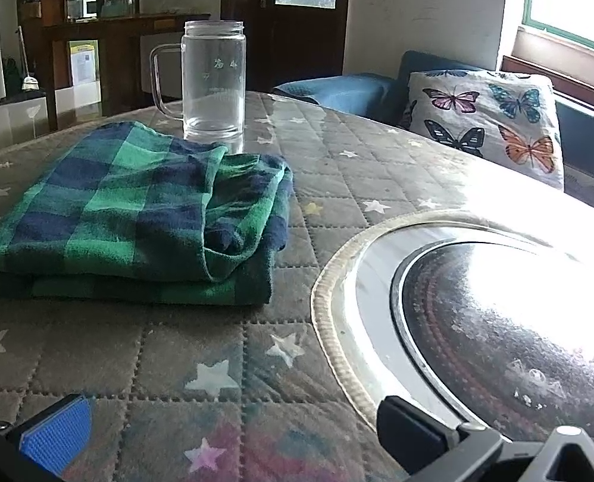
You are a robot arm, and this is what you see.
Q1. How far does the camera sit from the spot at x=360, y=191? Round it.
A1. about 0.43 m

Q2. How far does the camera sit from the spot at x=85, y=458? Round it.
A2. about 0.16 m

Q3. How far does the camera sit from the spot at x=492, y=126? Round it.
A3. about 1.49 m

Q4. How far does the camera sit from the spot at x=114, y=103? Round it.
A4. about 3.19 m

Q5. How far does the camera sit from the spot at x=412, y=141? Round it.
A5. about 0.61 m

